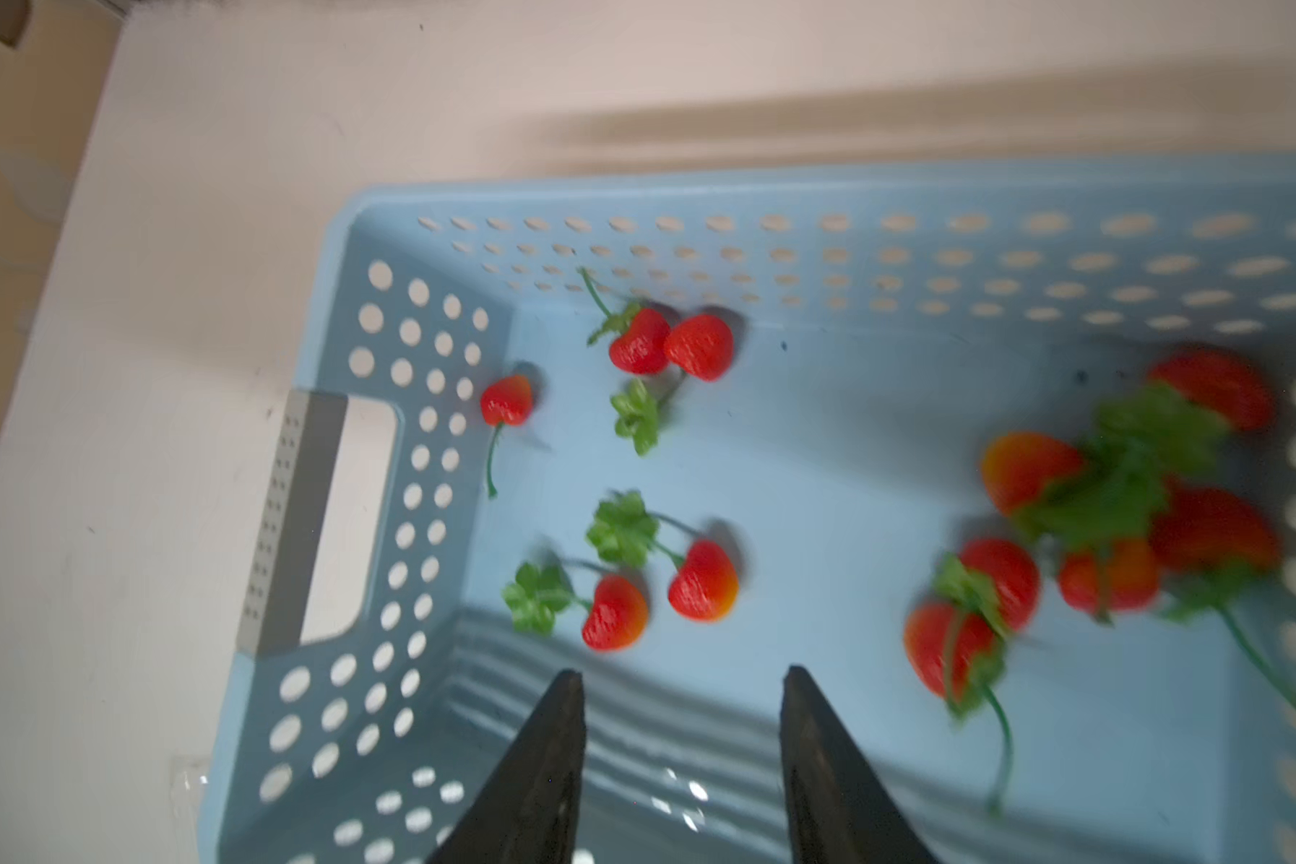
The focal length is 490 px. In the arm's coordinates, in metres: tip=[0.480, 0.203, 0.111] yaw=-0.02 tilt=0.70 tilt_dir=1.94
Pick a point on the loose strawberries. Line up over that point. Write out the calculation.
Loose strawberries: pixel (703, 583)
Spot straight below the gripper: (743, 615)
Gap right in the image ≈ -0.012 m
Gap up in the image ≈ 0.012 m
Image right, in the arm's axes = (cos(yaw), sin(yaw)) = (cos(-0.02), sin(-0.02)) = (1.000, -0.020)
Image up, in the arm's axes = (-sin(yaw), cos(yaw)) = (0.020, 1.000)
Move = gap right × image right + gap up × image up = -0.012 × (1.000, -0.020) + 0.012 × (0.020, 1.000) = (-0.012, 0.012) m
Goal = tip + move = (0.480, 0.203) + (-0.012, 0.012) = (0.468, 0.215) m
Distance to move = √((-0.012)² + 0.012²) = 0.017 m
Already lined up (within 0.02 m)? 0.017 < 0.02, so yes
